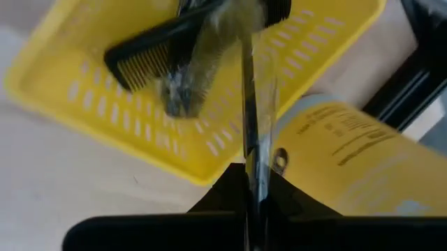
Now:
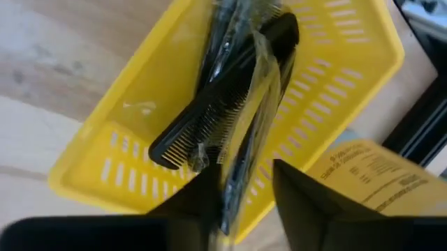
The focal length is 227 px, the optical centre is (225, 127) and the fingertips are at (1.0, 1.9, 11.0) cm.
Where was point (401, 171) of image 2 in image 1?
[371, 127]
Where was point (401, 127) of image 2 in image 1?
[380, 94]
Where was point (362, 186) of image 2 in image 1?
[336, 139]
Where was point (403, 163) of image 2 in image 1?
[376, 123]
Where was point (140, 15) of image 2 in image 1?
out of view
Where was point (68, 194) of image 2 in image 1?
[30, 101]
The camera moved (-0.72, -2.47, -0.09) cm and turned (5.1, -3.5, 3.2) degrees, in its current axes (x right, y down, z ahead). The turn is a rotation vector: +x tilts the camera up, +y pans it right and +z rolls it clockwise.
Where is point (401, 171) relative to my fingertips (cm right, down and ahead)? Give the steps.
Match in image 1: (371, 127)
Lens distortion: small
Corrected for the turn = (371, 127) rotated by (-5.1, 3.5, -3.2) degrees = (392, 139)
Disparity in y = 139 − 171 = -32 px
Pixels from centre = 139 − 127 = 12 px
Depth = (focal length × move down − pixels from centre × move ahead) ÷ disparity = (227 × (-2.47) − 12 × (-0.09)) ÷ (-32) = (-560.69 − (-1.08)) ÷ (-32) = -559.61 ÷ (-32) = 17.5 cm
Right of the camera ≈ 13.8 cm
Down from the camera ≈ 3.4 cm
From the fingertips = (right, down, depth) − fingertips = (13.8, 3.4, 17.5) − (1.0, 1.9, 11.0) = (12.8, 1.5, 6.5) cm
Between the fingers? no
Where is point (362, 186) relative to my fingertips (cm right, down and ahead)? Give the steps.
Match in image 1: (336, 139)
Lens distortion: small
Corrected for the turn = (336, 139) rotated by (-5.1, 3.5, -3.2) degrees = (356, 153)
Disparity in y = 153 − 186 = -33 px
Pixels from centre = 153 − 127 = 26 px
Depth = (focal length × move down − pixels from centre × move ahead) ÷ disparity = (227 × (-2.47) − 26 × (-0.09)) ÷ (-33) = (-560.69 − (-2.34)) ÷ (-33) = -558.35 ÷ (-33) = 16.9 cm
Right of the camera ≈ 10.4 cm
Down from the camera ≈ 4.4 cm
From the fingertips = (right, down, depth) − fingertips = (10.4, 4.4, 16.9) − (1.0, 1.9, 11.0) = (9.4, 2.5, 5.9) cm
Between the fingers? no
